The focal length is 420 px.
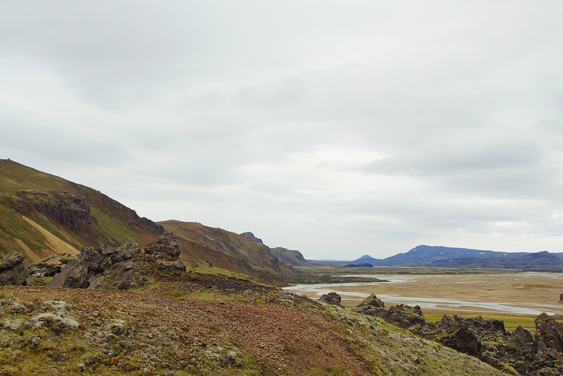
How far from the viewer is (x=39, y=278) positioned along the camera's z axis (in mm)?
39186

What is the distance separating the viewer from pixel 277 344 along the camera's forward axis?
955 inches

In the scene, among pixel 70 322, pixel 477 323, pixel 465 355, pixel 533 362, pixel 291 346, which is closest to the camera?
pixel 70 322

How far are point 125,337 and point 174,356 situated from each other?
2.54 m

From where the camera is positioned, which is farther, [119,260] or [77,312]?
[119,260]

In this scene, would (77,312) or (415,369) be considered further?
(415,369)

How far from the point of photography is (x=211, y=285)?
33532 mm

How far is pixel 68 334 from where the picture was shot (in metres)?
19.2

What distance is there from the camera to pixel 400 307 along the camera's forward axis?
49252 millimetres

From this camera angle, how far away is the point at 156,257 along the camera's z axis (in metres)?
38.2

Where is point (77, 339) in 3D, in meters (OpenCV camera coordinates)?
(-9.27, 6.95, 19.06)

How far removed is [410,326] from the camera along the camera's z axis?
43896 mm

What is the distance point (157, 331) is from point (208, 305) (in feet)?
22.4

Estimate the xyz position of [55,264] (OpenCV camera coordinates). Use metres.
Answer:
(-22.97, 8.01, 43.06)

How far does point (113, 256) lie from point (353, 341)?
2228cm

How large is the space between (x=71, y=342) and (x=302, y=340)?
13081mm

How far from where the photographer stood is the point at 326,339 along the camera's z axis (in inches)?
1087

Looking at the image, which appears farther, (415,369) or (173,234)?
(173,234)

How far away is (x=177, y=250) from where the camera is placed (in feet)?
132

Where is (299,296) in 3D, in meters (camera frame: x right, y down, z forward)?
(1.57, 9.50, 36.01)

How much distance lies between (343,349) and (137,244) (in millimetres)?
22137

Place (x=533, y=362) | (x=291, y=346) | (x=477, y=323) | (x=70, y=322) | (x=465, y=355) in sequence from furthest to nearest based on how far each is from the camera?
1. (x=477, y=323)
2. (x=533, y=362)
3. (x=465, y=355)
4. (x=291, y=346)
5. (x=70, y=322)

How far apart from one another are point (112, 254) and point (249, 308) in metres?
15.8
